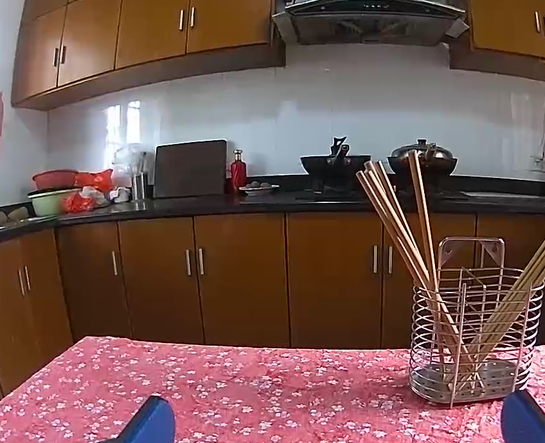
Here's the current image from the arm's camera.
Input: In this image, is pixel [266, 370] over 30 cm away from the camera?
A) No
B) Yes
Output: B) Yes
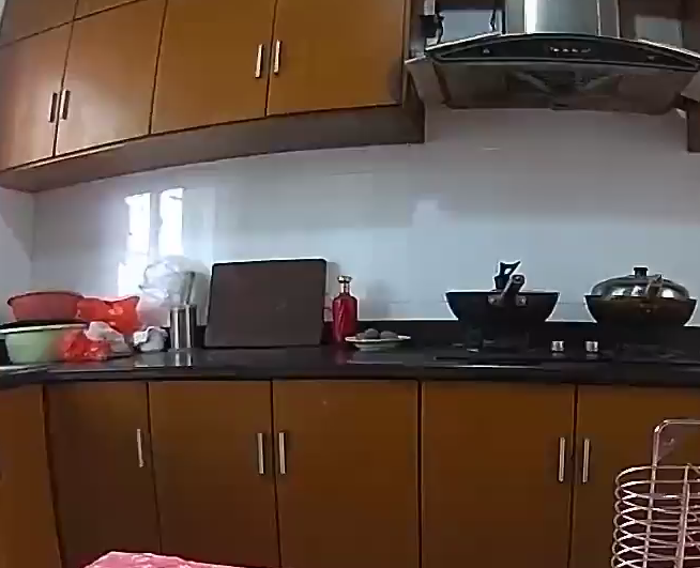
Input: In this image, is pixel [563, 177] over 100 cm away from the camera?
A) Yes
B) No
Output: A) Yes
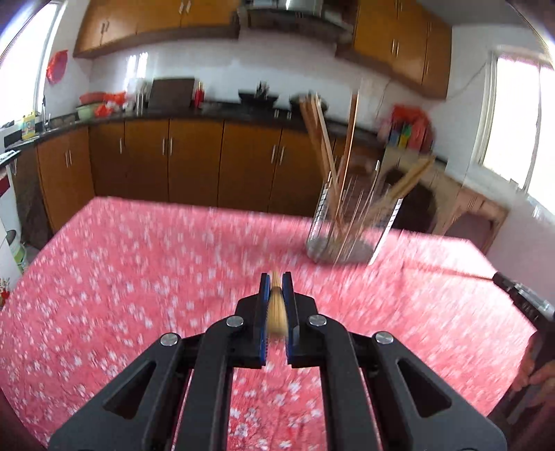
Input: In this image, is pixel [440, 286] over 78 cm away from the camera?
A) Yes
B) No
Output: B) No
